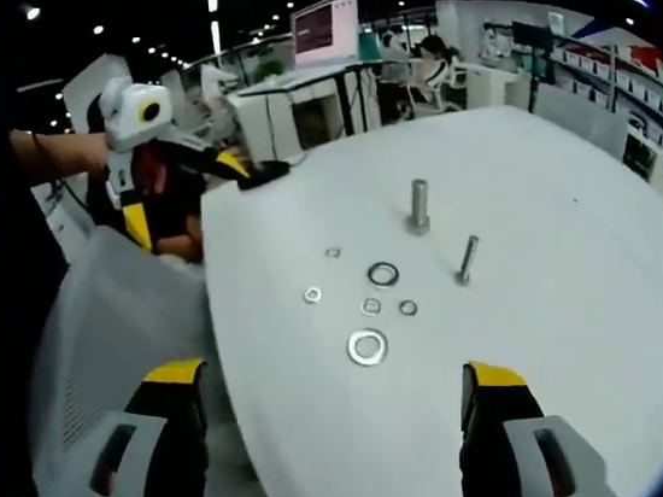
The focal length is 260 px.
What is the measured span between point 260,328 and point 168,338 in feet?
0.346

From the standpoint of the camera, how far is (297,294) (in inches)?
10.69

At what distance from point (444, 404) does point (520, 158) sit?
1.675 feet

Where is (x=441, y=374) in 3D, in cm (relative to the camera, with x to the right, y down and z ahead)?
(9.3, 10.4, 18.1)

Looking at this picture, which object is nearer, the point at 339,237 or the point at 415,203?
the point at 415,203

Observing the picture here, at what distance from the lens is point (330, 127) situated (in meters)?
2.123

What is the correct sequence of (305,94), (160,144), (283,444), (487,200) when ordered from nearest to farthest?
(283,444) < (160,144) < (487,200) < (305,94)

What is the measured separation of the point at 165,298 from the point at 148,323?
0.043 meters

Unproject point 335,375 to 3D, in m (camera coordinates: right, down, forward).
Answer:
(0.004, 0.108, 0.200)

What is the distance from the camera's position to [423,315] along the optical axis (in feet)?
0.740

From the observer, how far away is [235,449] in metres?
0.161

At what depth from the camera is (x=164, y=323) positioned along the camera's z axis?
0.744ft

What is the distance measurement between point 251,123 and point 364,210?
1.851 m

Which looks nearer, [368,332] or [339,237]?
[368,332]

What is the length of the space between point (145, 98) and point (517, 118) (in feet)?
3.212

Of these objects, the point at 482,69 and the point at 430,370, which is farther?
the point at 482,69

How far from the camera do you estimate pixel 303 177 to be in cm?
46.6

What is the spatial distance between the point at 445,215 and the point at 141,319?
0.389 meters

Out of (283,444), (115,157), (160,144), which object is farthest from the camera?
(160,144)

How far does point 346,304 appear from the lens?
0.826 ft

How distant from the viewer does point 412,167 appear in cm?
43.2

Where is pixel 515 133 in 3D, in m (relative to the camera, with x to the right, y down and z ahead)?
(0.508, -0.320, 0.518)

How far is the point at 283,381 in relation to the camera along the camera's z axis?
0.203 metres
